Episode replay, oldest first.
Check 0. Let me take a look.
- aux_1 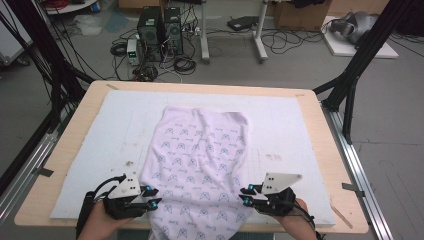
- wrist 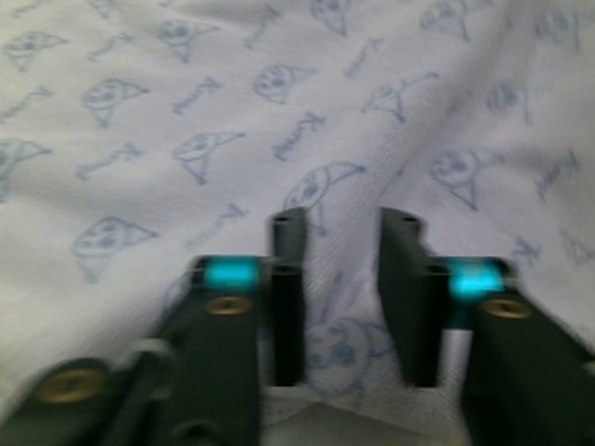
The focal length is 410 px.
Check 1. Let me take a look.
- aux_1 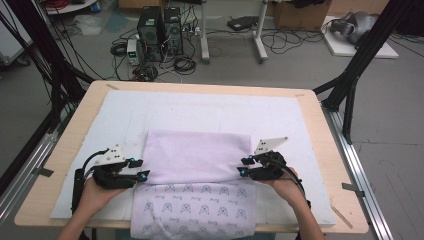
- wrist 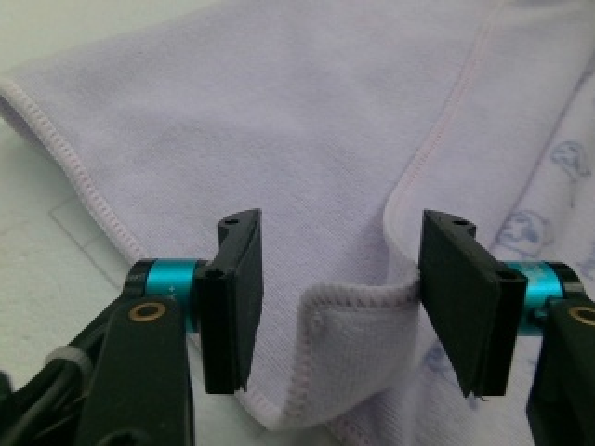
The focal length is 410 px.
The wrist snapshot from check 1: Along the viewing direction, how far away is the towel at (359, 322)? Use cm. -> roughly 9.4 centimeters
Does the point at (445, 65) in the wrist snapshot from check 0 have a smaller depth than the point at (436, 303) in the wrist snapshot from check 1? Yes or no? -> no
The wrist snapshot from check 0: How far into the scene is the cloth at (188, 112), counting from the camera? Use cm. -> roughly 18.3 centimeters
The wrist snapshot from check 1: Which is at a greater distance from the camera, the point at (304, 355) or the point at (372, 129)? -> the point at (372, 129)
